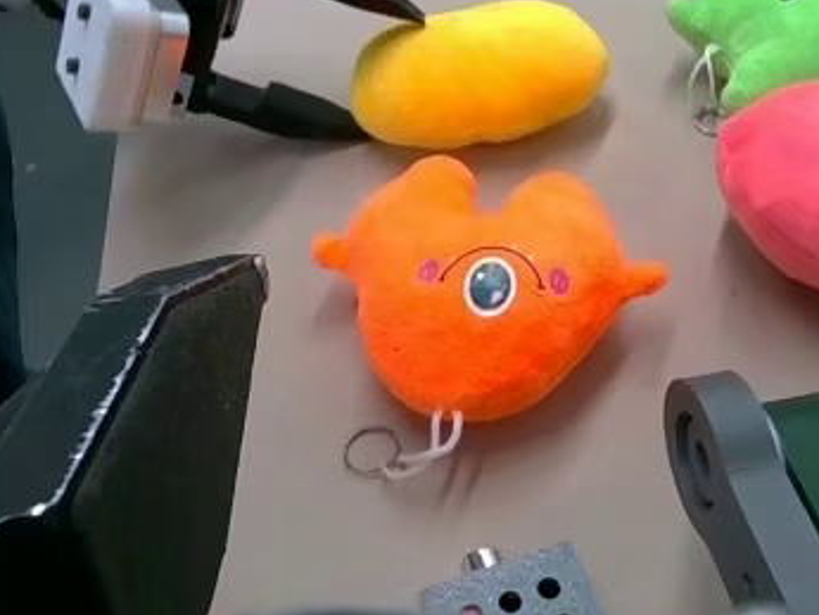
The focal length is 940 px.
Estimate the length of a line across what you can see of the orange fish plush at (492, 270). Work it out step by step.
Real size ≈ 9.1 cm
Opposite edges: (372, 356), (595, 198)
Size in the image = √((595 - 372)² + (356 - 198)²) = 273 px
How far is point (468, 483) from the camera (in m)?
0.28
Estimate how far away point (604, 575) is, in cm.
25.3
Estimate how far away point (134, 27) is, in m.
0.31
